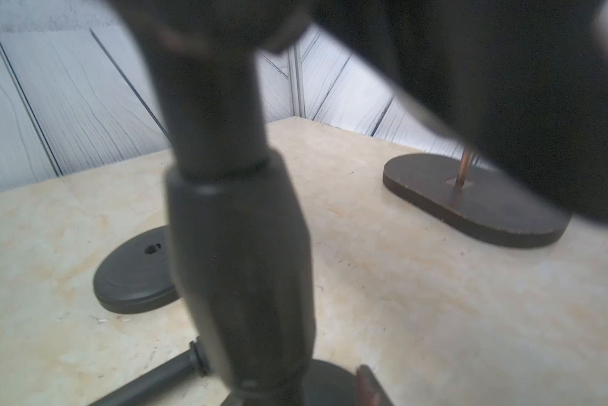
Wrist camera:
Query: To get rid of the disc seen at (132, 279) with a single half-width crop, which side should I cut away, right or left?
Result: Left.
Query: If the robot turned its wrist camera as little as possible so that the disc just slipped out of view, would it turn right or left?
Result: Right.
